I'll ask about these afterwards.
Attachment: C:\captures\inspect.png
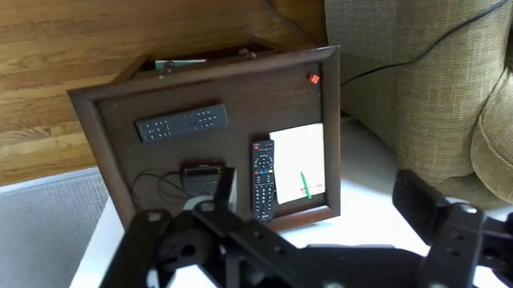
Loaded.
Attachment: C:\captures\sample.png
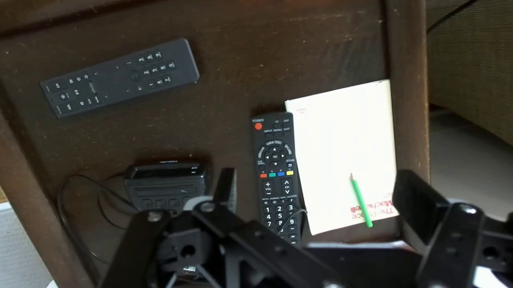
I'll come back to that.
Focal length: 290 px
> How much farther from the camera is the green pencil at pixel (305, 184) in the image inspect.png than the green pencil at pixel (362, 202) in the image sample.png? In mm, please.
329 millimeters
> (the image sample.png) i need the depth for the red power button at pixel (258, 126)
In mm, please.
336 millimeters
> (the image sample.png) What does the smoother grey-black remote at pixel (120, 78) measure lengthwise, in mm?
176 millimeters
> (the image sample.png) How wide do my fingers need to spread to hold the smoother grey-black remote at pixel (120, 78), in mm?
45 millimeters
